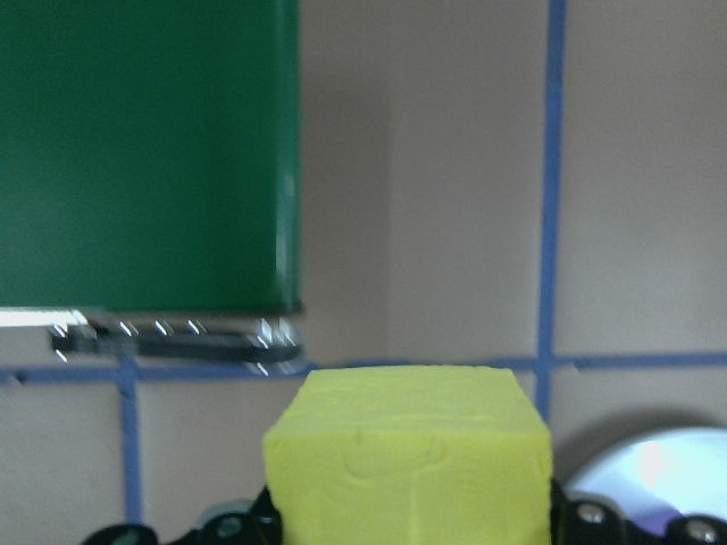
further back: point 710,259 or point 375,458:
point 710,259
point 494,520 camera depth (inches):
4.2
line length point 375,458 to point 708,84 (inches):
13.7
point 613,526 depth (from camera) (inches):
4.2
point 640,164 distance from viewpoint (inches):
13.2
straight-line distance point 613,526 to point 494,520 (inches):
0.9
